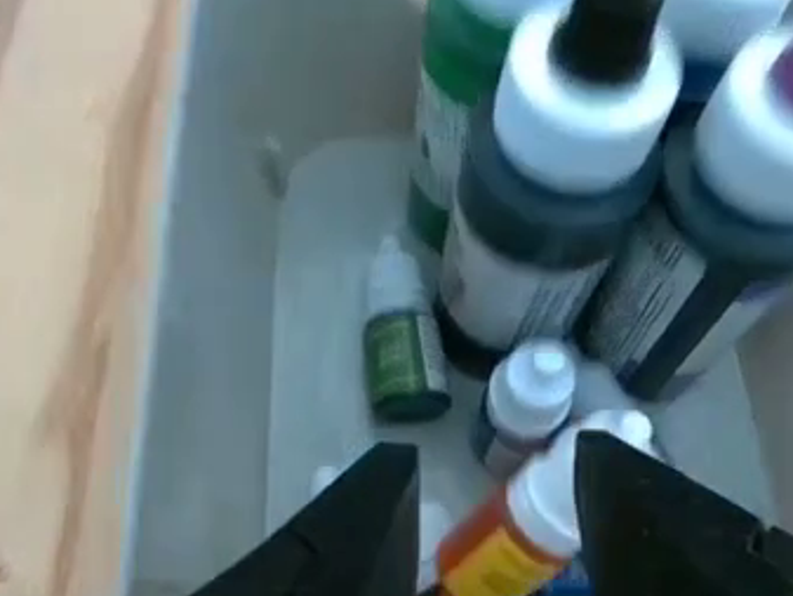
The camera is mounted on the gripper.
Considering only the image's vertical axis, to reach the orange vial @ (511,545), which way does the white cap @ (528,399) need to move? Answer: Down
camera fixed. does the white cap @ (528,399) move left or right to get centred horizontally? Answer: Left
